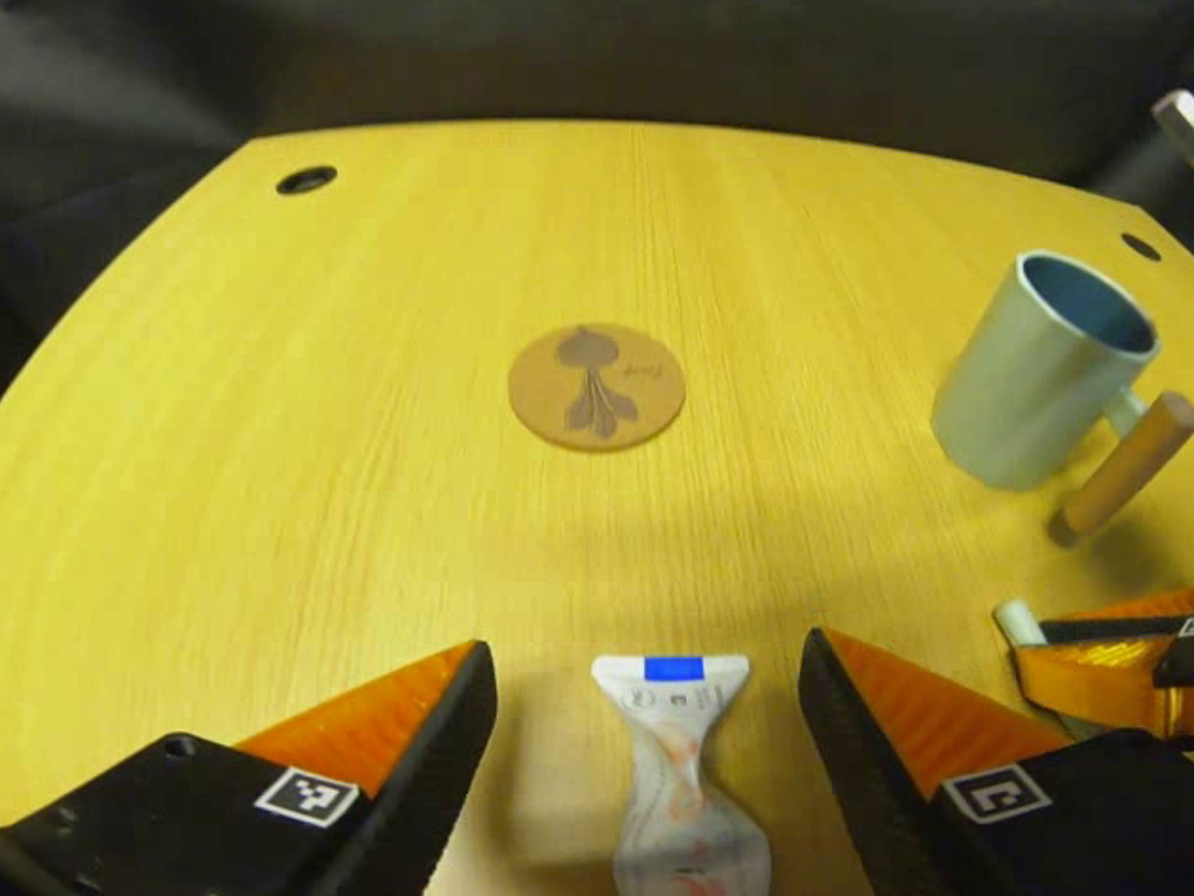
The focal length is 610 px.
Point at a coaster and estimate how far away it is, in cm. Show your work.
Position in the image: (596, 387)
Edge pixels: (508, 388), (685, 388)
Apparent size = 685 - 508 = 177 px
Real size ≈ 8.2 cm
Distance = focal length · real size / apparent size = 610 · 8.2 / 177 = 28.3 cm
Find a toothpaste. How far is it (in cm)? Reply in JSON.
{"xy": [683, 821], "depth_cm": 13.4}
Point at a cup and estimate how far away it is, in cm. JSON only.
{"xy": [1045, 368], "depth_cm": 20.1}
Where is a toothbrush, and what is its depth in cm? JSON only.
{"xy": [1016, 622], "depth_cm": 19.1}
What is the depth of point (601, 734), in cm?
17.1
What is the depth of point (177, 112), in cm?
40.6
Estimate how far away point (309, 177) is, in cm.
42.4
